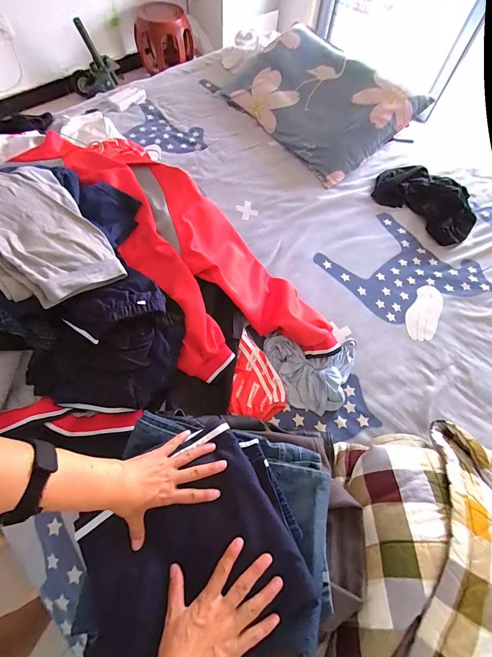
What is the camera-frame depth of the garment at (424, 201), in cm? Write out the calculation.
Edge pixels: (378, 174), (469, 234)
Actual size across the line of sight ≈ 33.7 cm
Size in pixels = sqrt((469 - 378)^2 + (234 - 174)^2) = 109 px
Focal length ≈ 300 px
Distance = focal length * actual size / size in pixels = 300 * 33.7 / 109 = 92.8 cm
